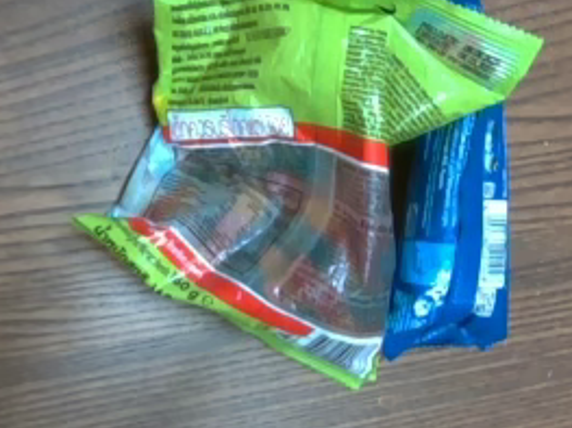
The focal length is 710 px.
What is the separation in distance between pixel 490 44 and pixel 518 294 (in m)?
0.129

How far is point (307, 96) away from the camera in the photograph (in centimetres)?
25.8

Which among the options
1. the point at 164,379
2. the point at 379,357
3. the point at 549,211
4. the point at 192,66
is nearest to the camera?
the point at 192,66

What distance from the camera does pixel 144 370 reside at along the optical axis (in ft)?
0.927

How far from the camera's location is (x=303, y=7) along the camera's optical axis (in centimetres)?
25.1

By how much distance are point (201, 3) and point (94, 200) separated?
0.090 metres

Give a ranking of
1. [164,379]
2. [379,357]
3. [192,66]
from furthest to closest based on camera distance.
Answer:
[379,357]
[164,379]
[192,66]

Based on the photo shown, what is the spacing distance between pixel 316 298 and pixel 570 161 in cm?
15.6

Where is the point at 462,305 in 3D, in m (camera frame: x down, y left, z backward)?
(0.037, -0.070, -0.291)

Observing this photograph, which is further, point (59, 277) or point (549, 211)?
point (549, 211)

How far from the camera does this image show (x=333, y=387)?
0.305m

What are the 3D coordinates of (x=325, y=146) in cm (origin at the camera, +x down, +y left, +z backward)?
(-2.4, -1.3, -26.4)

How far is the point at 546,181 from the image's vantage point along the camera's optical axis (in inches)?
13.53

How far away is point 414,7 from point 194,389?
0.169 meters

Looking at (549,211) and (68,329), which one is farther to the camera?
(549,211)

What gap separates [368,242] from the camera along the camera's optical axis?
0.261 meters

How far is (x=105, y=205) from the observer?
0.934ft

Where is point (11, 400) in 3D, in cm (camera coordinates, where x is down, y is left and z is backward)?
(7.4, 10.9, -26.7)

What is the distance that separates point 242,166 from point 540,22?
6.65 inches

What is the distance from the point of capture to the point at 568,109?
35.1 cm

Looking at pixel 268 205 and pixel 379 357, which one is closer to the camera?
pixel 268 205

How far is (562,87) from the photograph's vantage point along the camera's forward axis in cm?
35.1

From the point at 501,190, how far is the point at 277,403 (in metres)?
0.127
